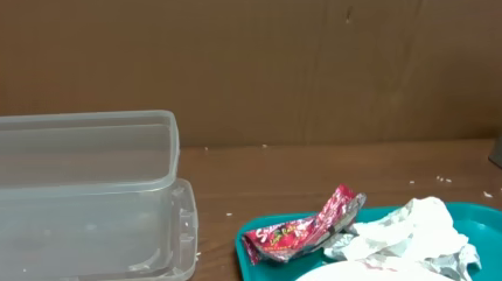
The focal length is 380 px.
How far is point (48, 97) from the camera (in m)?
0.57
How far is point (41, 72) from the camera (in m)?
0.55
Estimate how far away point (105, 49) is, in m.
0.54
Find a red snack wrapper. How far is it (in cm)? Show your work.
Position in the image: (277, 243)
Edge pixels: (250, 256), (365, 199)
Size in the image = √((365 − 250)² + (256 − 199)²) = 128 px
True size ≈ 13.3 cm
Distance from the camera = focal length × true size ÷ size in the image = 380 × 13.3 ÷ 128 = 39.5 cm
